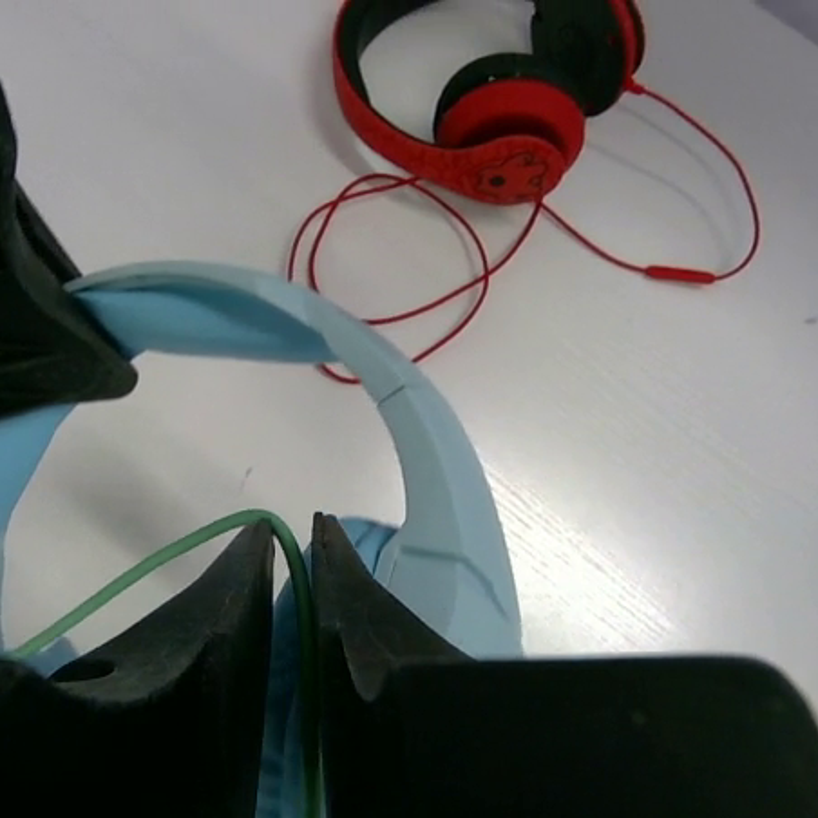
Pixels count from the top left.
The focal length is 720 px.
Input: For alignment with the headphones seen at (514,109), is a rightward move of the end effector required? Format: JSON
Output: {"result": true}
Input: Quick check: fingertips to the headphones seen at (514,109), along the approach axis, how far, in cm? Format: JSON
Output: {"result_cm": 31.5}
